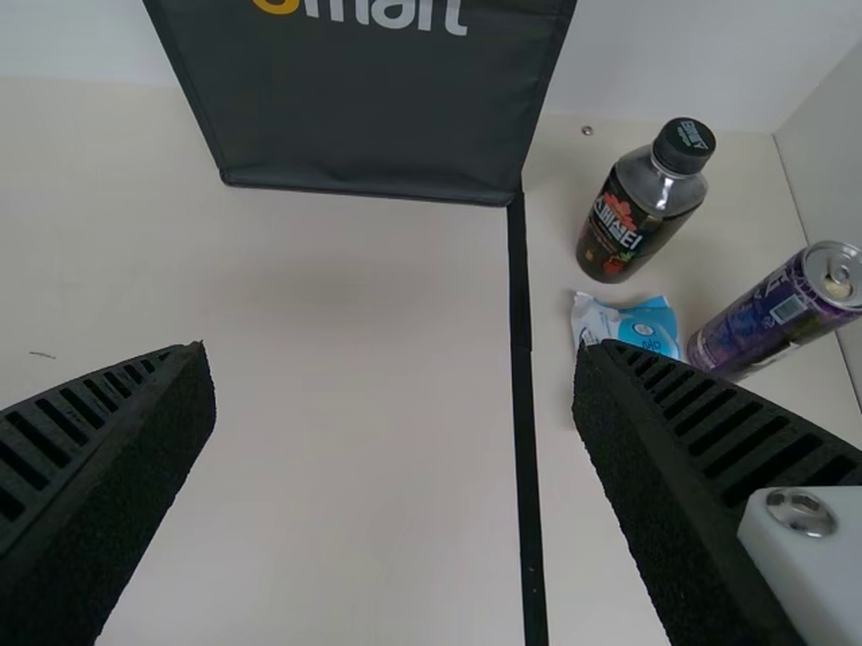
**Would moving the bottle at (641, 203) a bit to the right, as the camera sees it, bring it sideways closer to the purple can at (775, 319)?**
yes

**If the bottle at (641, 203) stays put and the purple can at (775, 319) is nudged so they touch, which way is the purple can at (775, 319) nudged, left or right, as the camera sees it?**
left

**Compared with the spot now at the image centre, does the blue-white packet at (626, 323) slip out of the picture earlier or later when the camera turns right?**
later

